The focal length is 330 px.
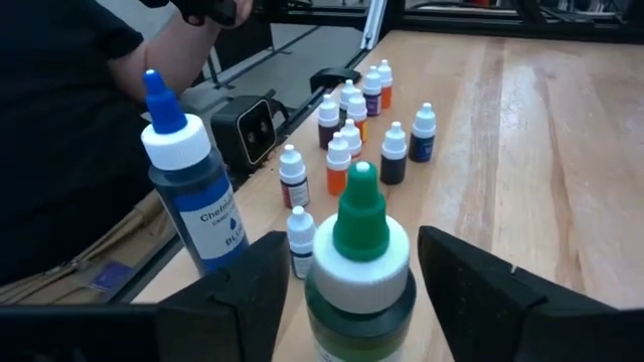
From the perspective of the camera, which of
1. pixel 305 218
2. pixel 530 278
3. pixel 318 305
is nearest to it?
pixel 530 278

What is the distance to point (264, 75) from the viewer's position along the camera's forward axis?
101.50 inches

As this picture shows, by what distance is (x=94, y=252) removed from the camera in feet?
1.55

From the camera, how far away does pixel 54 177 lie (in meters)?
0.43

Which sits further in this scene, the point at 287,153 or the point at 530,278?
the point at 287,153

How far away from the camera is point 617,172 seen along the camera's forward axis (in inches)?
9.74

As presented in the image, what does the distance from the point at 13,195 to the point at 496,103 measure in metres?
0.58

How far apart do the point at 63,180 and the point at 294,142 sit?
35.8 centimetres

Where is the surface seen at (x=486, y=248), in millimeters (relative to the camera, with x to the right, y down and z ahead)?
(101, 40, 200)

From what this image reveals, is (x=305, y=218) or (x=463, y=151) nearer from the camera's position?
(x=305, y=218)

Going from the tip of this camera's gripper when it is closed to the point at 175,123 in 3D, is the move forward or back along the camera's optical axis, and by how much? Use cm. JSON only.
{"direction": "forward", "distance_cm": 3.0}

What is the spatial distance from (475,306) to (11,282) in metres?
0.56

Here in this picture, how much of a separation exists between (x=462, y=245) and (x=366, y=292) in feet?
0.10

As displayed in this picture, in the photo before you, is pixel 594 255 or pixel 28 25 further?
pixel 28 25

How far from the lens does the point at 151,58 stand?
0.60 metres

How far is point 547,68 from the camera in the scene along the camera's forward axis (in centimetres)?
40.7

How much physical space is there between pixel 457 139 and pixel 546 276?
5.75 inches

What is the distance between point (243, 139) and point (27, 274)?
40.2cm

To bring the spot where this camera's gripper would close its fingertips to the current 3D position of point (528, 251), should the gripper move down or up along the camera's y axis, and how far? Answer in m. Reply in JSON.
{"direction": "down", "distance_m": 0.023}

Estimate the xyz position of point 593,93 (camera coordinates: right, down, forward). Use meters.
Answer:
(0.293, -0.099, 0.350)

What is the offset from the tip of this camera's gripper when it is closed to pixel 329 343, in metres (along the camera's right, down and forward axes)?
(-0.009, 0.029, -0.013)

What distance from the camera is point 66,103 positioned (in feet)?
1.51

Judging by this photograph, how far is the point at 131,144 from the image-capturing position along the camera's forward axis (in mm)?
539

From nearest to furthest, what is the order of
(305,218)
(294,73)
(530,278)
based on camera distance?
(530,278) → (305,218) → (294,73)

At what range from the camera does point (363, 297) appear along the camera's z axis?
0.08 metres

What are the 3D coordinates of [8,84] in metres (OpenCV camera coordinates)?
(-0.396, -0.124, 0.406)

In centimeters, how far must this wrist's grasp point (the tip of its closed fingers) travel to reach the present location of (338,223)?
2.8
